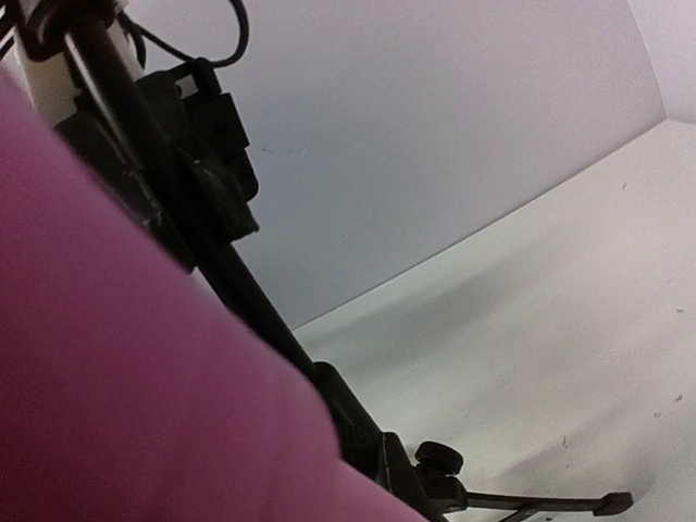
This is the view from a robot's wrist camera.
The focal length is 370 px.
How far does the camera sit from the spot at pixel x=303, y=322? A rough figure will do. 21 inches
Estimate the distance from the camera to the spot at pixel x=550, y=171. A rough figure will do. 17 inches
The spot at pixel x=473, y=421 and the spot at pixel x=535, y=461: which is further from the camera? the spot at pixel x=473, y=421
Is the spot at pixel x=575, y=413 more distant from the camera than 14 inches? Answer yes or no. no
